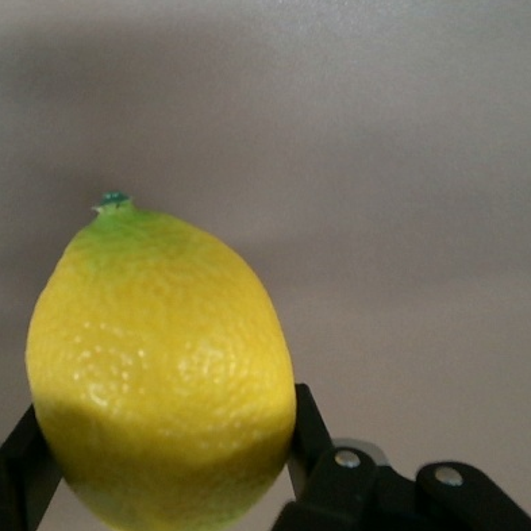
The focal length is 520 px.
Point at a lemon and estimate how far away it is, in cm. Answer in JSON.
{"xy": [161, 380], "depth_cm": 11.4}
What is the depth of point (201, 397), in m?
0.115
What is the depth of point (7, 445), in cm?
12.1
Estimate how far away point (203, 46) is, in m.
0.223
